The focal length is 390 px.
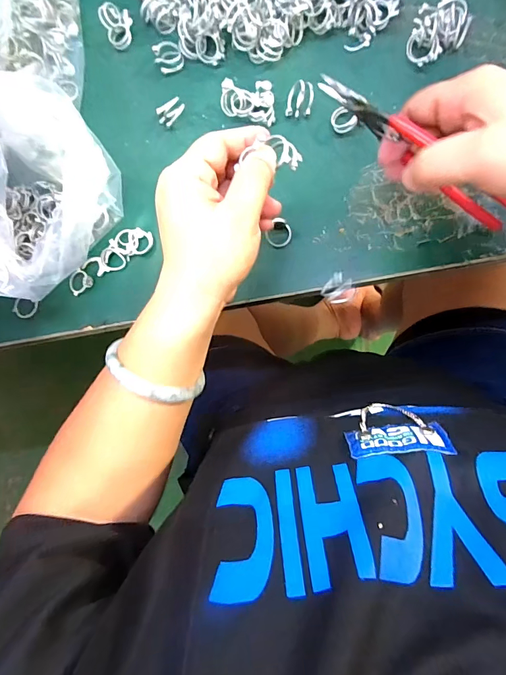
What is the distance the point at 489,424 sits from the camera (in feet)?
0.705

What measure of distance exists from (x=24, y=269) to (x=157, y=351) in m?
0.149

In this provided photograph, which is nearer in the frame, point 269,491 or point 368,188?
point 269,491

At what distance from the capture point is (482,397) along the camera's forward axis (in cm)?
44.0

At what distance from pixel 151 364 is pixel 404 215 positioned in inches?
9.18

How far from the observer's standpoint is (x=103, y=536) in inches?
9.09

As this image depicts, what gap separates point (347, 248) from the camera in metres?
0.322

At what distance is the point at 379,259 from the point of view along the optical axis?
31.8 centimetres

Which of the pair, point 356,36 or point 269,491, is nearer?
point 269,491

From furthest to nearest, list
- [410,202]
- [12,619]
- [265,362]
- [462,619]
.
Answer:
[265,362], [410,202], [12,619], [462,619]

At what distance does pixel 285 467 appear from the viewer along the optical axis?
0.204 meters

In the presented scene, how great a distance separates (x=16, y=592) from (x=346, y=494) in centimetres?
16.4

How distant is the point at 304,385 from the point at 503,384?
230 mm

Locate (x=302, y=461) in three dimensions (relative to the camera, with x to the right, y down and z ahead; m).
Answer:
(0.026, 0.066, 0.206)

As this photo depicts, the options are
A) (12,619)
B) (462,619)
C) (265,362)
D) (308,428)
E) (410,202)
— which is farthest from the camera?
(265,362)

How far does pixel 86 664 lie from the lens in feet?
0.507

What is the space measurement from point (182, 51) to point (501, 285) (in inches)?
17.32

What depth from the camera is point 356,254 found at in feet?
1.050

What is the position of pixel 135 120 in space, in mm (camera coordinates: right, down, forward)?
(-113, -207, 371)

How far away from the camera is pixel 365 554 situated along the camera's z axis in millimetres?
155

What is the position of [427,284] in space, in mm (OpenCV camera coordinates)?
(234, -71, 519)

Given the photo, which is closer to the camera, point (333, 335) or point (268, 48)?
point (268, 48)

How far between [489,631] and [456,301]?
42.3cm
